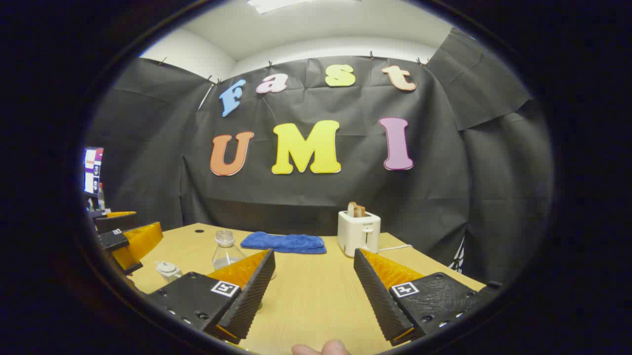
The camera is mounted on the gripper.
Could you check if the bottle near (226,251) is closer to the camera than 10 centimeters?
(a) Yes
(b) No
b
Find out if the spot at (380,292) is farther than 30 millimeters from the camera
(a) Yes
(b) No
a
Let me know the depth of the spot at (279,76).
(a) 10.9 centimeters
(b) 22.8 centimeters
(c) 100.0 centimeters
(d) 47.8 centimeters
c
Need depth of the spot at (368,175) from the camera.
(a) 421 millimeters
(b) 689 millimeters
b
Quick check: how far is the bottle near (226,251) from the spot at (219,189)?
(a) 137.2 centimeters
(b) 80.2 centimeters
b
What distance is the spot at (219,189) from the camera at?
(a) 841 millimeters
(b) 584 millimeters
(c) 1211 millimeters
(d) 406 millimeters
a
